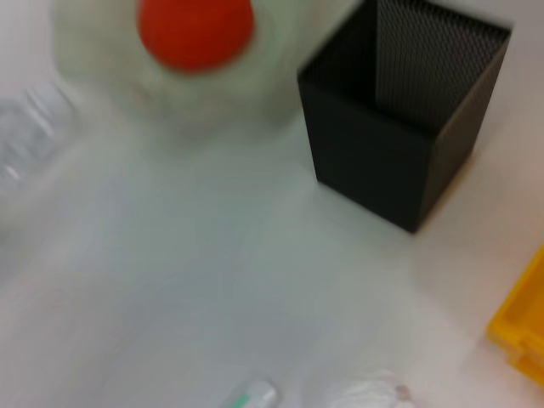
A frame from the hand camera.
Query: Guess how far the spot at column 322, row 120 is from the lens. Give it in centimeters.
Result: 26.8
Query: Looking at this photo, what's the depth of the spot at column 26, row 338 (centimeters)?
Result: 32.3
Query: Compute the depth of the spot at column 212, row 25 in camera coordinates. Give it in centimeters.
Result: 37.0
